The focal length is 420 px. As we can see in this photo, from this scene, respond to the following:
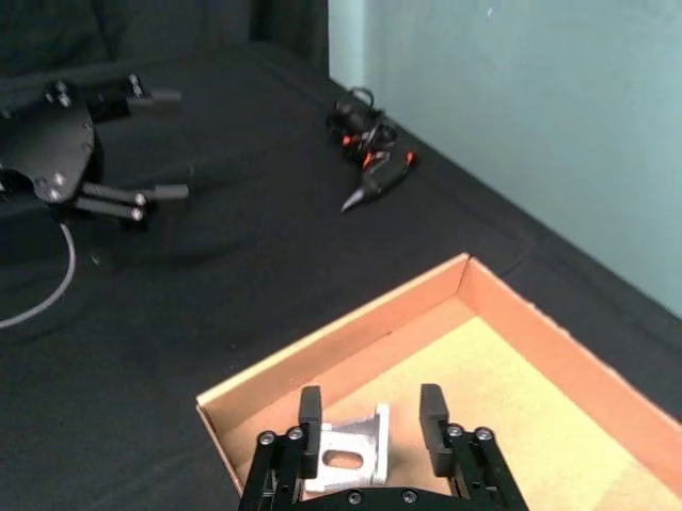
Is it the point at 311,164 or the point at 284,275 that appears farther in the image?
the point at 311,164

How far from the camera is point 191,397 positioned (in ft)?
0.84

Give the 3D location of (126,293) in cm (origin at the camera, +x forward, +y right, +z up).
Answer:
(30.8, -15.8, -2.8)

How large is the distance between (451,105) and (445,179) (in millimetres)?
429

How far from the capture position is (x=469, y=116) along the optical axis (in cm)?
77.1

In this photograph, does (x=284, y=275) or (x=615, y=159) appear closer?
(x=284, y=275)

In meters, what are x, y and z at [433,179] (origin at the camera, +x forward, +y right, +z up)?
(0.434, 0.096, 0.078)

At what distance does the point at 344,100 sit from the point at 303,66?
0.23 m

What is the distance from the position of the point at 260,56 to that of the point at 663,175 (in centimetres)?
58.6

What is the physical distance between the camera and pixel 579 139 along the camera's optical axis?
1.999 feet

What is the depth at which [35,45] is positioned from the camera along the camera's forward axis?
61.4 cm

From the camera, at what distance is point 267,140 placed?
0.47 metres

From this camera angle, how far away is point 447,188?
0.42 meters

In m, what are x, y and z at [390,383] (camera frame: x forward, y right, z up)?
(0.268, 0.031, -0.082)

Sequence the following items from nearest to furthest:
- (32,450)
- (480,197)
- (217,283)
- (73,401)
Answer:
(32,450) < (73,401) < (217,283) < (480,197)

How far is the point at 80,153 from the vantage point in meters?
0.24

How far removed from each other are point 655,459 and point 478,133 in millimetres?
636

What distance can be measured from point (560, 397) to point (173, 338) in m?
0.26

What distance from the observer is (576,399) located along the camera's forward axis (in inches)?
10.35

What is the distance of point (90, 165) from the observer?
24.1 centimetres

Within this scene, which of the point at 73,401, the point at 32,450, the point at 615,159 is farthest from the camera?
the point at 615,159

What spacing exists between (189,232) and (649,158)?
22.43 inches

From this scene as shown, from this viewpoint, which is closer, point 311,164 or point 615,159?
point 311,164
